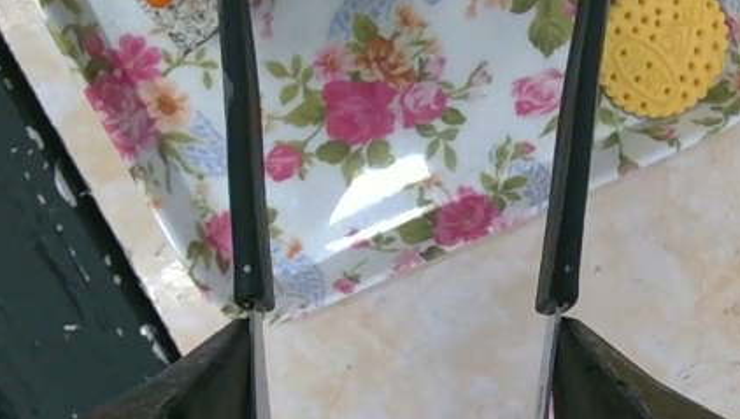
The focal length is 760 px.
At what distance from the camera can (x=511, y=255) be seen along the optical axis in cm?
28.2

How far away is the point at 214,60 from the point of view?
0.811 ft

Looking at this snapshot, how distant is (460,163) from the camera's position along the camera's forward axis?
0.266 meters

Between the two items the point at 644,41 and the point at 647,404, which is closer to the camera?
the point at 647,404

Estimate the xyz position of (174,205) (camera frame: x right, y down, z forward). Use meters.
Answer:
(-0.063, -0.001, 0.251)

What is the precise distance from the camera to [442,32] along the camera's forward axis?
0.251 metres

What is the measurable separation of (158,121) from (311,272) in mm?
72

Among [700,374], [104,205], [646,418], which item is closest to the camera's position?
[646,418]

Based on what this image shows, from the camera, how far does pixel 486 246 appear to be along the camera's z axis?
280 millimetres

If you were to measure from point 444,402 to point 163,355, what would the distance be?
10.9cm

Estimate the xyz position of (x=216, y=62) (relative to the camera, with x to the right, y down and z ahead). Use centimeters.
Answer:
(-4.8, -4.7, 24.8)

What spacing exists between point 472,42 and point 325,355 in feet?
0.415

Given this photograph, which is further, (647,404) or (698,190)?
(698,190)

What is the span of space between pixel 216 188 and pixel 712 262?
0.193m

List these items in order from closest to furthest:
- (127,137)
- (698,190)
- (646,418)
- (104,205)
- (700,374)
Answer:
1. (646,418)
2. (127,137)
3. (104,205)
4. (698,190)
5. (700,374)

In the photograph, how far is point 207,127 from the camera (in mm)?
254

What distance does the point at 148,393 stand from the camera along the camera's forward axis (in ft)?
0.329

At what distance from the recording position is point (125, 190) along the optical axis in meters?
0.260

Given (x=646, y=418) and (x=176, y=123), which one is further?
(x=176, y=123)

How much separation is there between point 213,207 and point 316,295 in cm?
4.6

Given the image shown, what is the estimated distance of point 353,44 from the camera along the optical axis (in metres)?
0.250

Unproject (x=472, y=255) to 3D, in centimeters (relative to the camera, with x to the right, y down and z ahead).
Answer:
(3.8, 1.7, 28.1)

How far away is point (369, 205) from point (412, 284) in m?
0.037
